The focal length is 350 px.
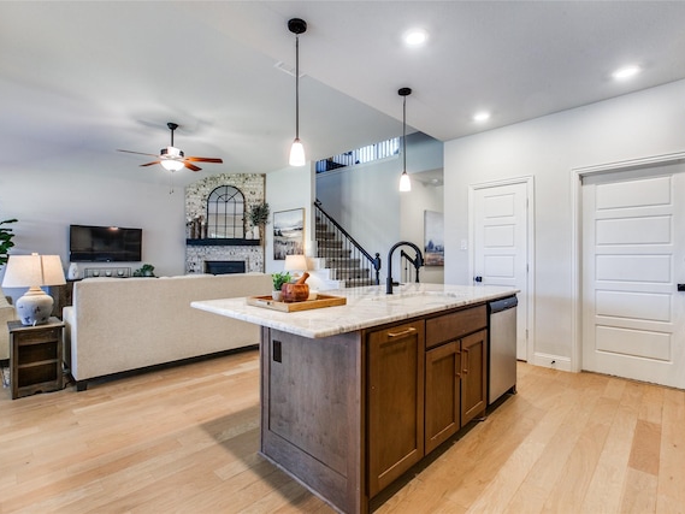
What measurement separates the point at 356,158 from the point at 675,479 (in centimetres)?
694

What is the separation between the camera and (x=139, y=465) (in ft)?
6.67

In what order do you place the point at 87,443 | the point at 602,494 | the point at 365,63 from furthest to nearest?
the point at 365,63 > the point at 87,443 > the point at 602,494

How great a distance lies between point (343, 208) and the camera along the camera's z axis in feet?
25.9

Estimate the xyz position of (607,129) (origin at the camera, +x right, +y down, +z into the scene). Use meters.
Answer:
(2.54, -1.22, 3.35)

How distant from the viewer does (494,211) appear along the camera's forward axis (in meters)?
4.13

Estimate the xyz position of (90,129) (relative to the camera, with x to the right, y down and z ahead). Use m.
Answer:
(-3.61, -1.83, 5.16)

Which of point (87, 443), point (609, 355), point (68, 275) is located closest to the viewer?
point (87, 443)

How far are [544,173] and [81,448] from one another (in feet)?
14.9

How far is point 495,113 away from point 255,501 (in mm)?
3926

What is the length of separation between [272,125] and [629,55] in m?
4.04

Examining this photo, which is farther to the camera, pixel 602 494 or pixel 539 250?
pixel 539 250

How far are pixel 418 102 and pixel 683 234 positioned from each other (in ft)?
8.59

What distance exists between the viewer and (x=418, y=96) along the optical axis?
3408 mm

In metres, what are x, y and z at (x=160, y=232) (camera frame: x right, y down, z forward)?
(-3.90, -0.52, 7.70)

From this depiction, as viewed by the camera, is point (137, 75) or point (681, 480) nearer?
point (681, 480)

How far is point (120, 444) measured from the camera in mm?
2252

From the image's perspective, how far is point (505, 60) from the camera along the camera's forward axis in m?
2.76

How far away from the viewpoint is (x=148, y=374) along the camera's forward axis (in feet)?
11.6

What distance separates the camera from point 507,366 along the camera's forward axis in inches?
111

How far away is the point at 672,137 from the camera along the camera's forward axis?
9.86ft

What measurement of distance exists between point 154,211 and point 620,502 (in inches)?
326

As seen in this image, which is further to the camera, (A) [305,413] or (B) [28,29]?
(B) [28,29]
